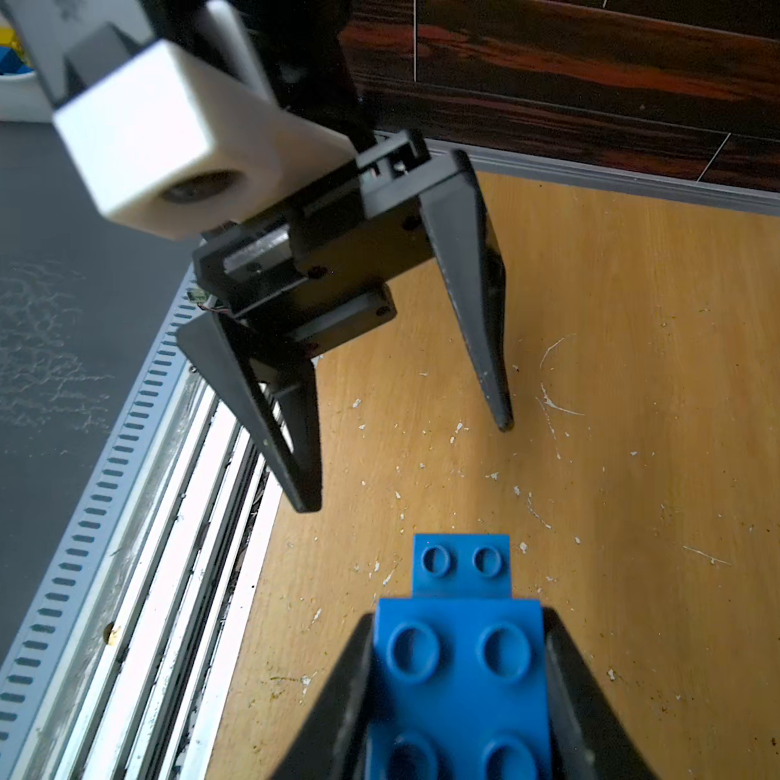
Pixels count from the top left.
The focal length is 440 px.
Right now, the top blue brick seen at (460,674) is 0.9 in from the gripper tips.
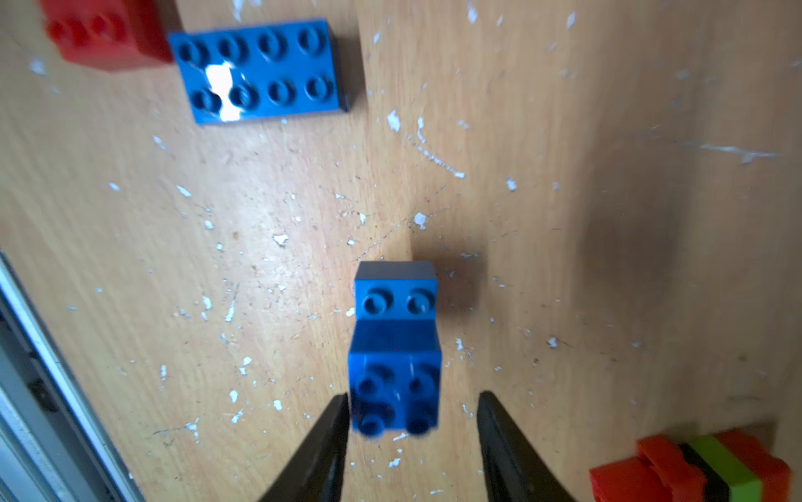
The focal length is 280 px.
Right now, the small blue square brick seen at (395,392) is 0.3 in from the gripper tips.
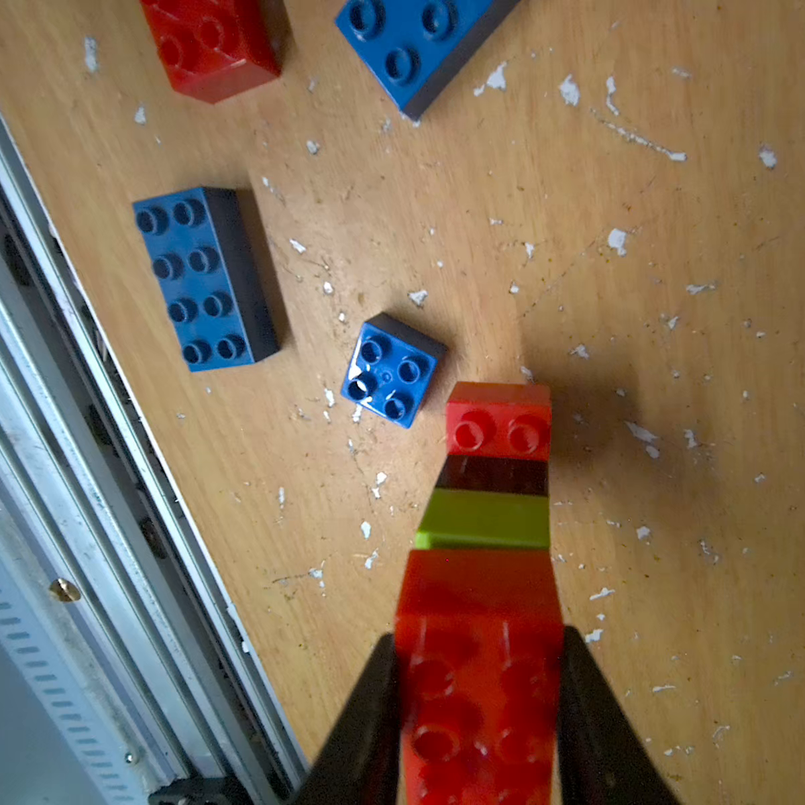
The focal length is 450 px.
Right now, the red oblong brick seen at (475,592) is 0.7 in from the gripper tips.
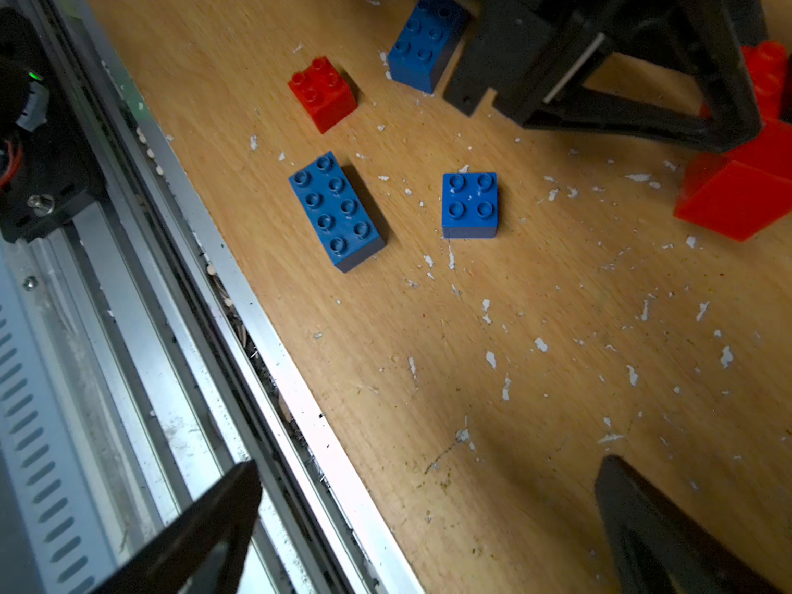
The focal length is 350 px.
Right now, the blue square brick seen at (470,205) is 5.5 in from the gripper tips.
